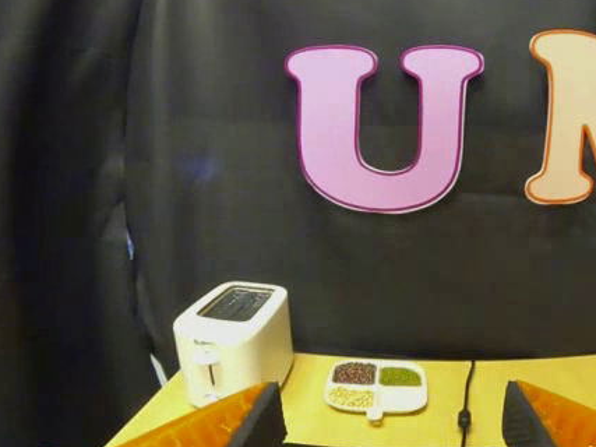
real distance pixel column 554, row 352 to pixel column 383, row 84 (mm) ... 633
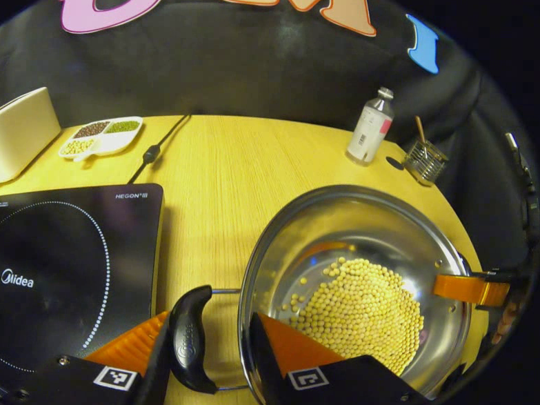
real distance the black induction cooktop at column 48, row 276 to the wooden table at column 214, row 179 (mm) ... 243
